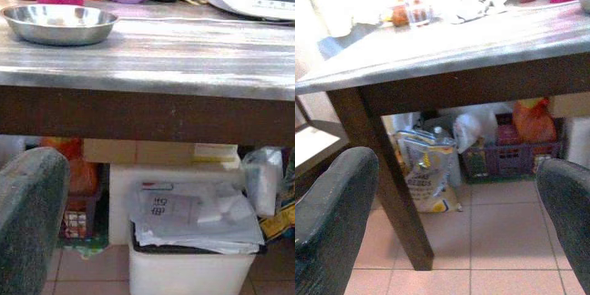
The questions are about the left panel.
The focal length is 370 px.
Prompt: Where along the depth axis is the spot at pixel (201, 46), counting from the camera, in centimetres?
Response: About 54.5 centimetres

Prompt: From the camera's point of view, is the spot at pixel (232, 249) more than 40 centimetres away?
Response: Yes

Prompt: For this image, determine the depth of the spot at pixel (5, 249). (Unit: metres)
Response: About 0.066 metres

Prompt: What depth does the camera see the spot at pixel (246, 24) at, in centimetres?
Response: About 75.6 centimetres

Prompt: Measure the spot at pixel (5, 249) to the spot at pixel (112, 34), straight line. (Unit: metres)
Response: About 0.526 metres

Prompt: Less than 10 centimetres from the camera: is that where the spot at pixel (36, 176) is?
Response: Yes

